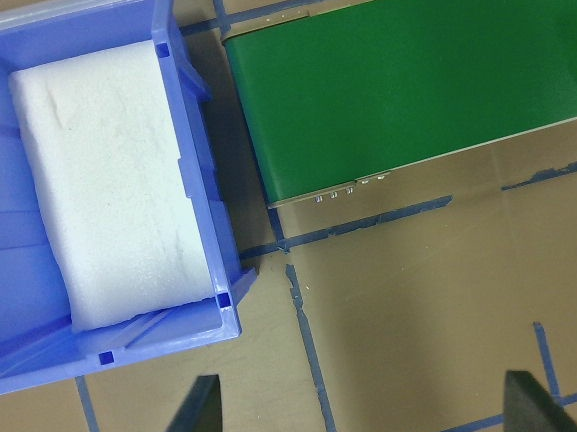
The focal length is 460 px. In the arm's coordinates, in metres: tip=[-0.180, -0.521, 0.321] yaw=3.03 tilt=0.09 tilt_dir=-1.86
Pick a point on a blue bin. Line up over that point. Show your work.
Blue bin: at (41, 351)
Going straight down, the gripper lands at: (329, 267)
Offset right in the picture ≈ -0.253 m
Offset up in the picture ≈ -0.061 m
Picture right, in the arm's axes = (cos(yaw), sin(yaw)) = (cos(3.03), sin(3.03)) = (-0.994, 0.111)
Picture up, in the arm's axes = (-sin(yaw), cos(yaw)) = (-0.111, -0.994)
Move = offset right × picture right + offset up × picture up = -0.253 × (-0.994, 0.111) + (-0.061) × (-0.111, -0.994) = (0.258, 0.033) m
Goal = tip + move = (-0.180, -0.521) + (0.258, 0.033) = (0.078, -0.488) m
Distance to move = √(0.258² + 0.033²) = 0.260 m
Already lined up (within 0.02 m)? 0.260 ≥ 0.02, so no
